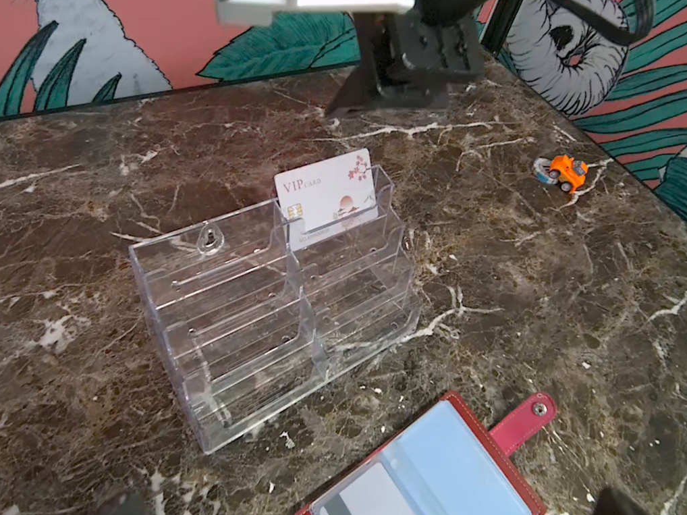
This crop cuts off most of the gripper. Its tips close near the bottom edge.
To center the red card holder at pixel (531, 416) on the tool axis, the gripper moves 13.2 cm to the right and 18.1 cm down.
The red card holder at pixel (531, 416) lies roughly 30.4 cm from the fingertips.
